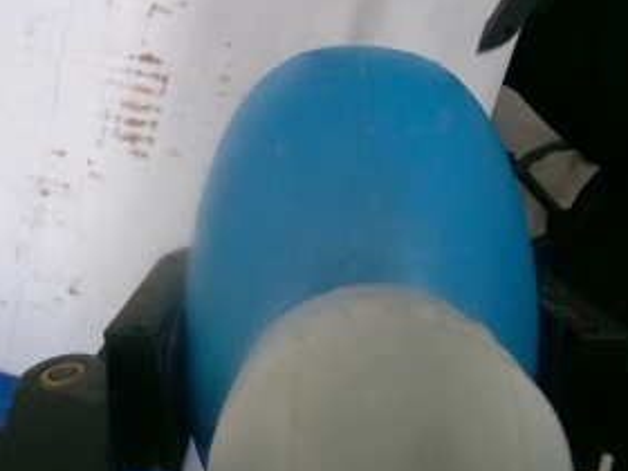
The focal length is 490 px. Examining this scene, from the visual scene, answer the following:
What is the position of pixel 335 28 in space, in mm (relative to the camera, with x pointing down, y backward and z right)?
(-142, -336, 14)

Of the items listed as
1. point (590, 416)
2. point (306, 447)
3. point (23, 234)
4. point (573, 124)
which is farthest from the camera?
point (573, 124)

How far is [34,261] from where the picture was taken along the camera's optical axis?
0.360m

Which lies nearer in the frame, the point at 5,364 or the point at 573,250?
the point at 5,364

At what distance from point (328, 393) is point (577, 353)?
0.145ft

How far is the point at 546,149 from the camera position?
92.3 centimetres

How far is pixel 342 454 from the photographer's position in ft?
0.163

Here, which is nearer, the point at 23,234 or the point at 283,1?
the point at 283,1

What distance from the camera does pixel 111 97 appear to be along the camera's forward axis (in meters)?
0.343

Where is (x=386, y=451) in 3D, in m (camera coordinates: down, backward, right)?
(0.022, -0.050, 0.007)

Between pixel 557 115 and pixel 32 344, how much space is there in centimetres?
52.3

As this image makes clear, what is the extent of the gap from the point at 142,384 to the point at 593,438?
2.77 inches

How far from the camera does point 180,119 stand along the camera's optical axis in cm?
34.5

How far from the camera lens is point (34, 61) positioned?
34.0 cm

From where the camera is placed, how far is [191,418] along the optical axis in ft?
0.255

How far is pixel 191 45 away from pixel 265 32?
0.052 m

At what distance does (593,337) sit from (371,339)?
0.130 ft

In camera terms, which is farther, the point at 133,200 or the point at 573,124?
the point at 573,124

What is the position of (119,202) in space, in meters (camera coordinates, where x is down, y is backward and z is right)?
(-0.024, -0.353, -0.143)

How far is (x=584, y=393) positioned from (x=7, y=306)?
0.403 metres

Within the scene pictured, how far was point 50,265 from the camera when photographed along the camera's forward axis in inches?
14.18

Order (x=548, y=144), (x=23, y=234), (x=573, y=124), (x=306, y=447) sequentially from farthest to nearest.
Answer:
(x=548, y=144) > (x=573, y=124) > (x=23, y=234) > (x=306, y=447)

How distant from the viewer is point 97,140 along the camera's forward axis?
1.139ft
